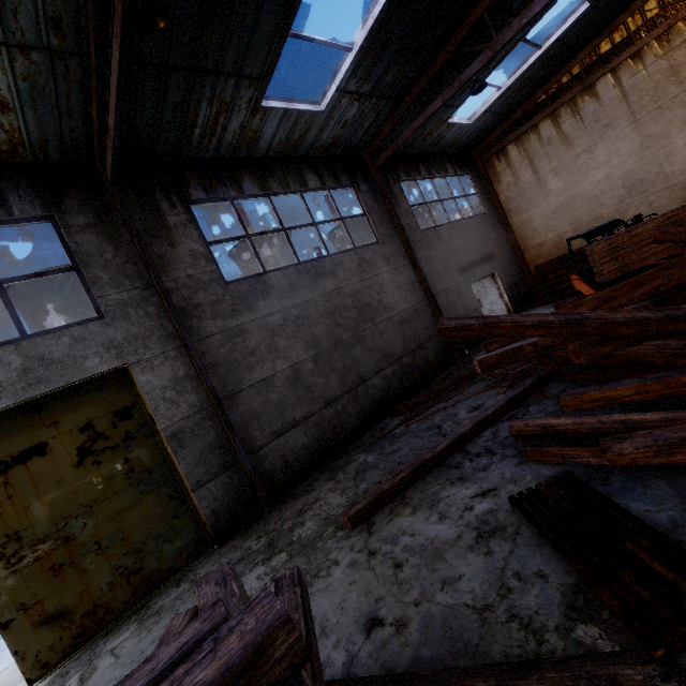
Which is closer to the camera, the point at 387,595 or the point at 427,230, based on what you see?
the point at 387,595

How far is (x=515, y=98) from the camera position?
1366 cm

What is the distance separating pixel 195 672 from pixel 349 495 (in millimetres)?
5260

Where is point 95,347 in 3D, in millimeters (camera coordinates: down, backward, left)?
(86, -6125, 4412)

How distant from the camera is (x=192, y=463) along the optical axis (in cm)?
659

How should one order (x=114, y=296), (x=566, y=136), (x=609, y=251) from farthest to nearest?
1. (x=566, y=136)
2. (x=609, y=251)
3. (x=114, y=296)

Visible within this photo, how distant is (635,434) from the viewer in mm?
3717

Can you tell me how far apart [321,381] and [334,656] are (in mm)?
5805

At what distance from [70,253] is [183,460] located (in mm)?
4349

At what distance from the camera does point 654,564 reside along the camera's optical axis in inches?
107

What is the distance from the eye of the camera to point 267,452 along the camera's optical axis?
7484 millimetres

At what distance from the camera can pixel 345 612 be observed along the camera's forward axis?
147 inches

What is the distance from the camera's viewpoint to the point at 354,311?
989 cm

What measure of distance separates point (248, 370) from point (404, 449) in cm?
379

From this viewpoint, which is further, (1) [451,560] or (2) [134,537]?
(2) [134,537]

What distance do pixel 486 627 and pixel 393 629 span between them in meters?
0.88

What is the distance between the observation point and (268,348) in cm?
806

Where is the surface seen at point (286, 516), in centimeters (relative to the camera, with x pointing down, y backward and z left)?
(331, -656, 108)

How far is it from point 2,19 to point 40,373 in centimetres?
480

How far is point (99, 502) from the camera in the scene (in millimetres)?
5836

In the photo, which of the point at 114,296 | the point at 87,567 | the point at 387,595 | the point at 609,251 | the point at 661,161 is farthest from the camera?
the point at 661,161

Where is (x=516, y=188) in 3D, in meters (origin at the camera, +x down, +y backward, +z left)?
(-7.26, -16.08, -8.11)

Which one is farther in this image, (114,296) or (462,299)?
(462,299)
